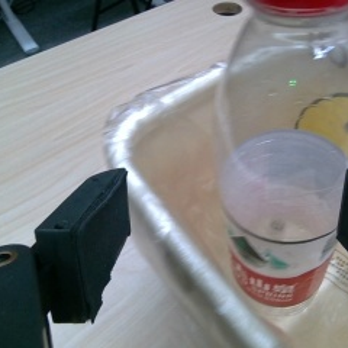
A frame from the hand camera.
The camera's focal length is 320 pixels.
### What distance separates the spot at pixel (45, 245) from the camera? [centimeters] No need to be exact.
approx. 7 centimeters

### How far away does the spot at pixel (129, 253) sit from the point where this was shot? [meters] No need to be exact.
approx. 0.27 meters

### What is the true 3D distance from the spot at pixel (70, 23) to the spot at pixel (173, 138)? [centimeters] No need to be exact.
approx. 188 centimeters

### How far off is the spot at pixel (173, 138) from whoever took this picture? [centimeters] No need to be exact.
approx. 17 centimeters

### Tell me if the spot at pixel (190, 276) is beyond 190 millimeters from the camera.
nope

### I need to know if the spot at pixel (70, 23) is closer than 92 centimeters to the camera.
nope

